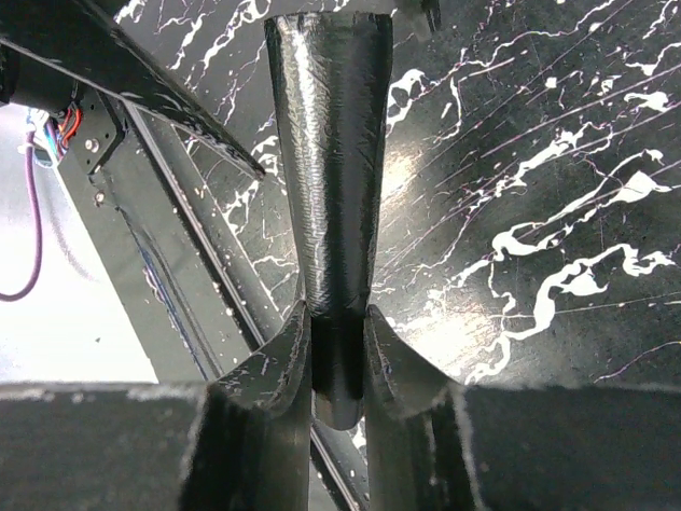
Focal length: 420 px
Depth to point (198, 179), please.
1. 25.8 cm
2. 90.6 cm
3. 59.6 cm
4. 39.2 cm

4.

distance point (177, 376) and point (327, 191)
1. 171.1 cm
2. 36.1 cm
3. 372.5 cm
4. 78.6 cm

2.

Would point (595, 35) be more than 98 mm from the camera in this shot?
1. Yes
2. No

1.

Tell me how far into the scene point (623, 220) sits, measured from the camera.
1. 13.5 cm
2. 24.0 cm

2.

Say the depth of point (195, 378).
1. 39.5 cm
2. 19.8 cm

1.

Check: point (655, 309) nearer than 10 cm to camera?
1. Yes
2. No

2.

